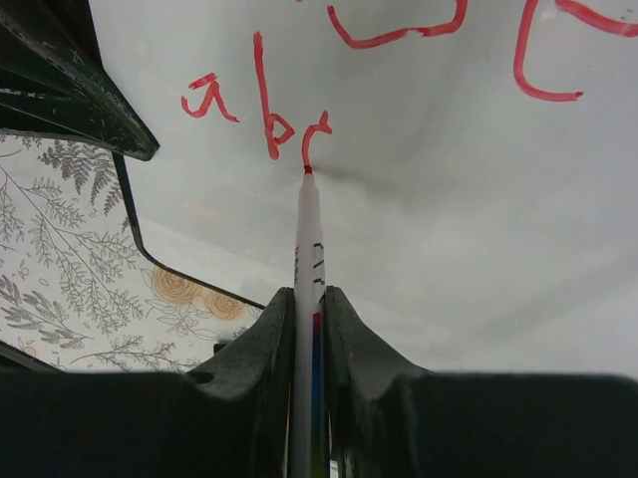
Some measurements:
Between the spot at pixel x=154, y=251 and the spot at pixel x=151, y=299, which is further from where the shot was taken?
The spot at pixel x=151, y=299
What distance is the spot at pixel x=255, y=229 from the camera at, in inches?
Around 9.0 inches
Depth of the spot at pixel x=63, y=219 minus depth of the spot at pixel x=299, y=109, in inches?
Around 6.7 inches
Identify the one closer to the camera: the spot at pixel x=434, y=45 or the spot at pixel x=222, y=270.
The spot at pixel x=434, y=45
